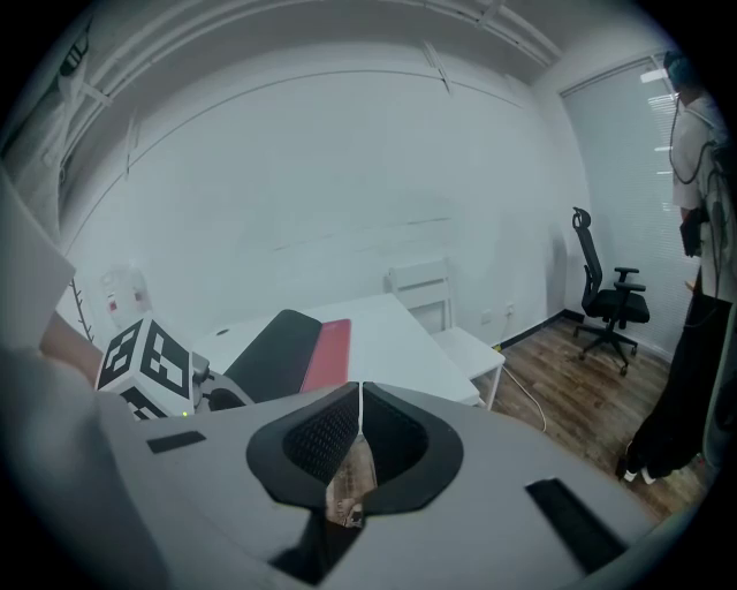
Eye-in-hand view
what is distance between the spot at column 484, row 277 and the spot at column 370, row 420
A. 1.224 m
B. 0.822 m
A. 1.224 m
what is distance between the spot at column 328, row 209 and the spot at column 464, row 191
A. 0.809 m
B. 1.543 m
A. 0.809 m
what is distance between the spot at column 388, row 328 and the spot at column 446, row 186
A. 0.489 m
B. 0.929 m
B. 0.929 m
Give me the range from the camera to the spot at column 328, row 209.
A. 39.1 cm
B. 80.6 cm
B. 80.6 cm
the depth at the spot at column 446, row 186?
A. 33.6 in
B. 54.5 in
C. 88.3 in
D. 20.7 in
A. 33.6 in
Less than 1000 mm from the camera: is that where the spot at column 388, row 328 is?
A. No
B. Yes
B. Yes
